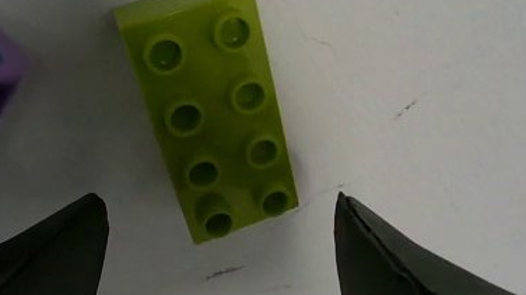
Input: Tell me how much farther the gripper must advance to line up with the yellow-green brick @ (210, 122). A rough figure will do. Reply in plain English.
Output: 7 mm ahead.
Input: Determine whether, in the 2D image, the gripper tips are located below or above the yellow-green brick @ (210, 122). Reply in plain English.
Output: In the 2D image, the gripper tips are below the yellow-green brick @ (210, 122).
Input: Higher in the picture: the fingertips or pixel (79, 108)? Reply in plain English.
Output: Pixel (79, 108) is higher in the picture.
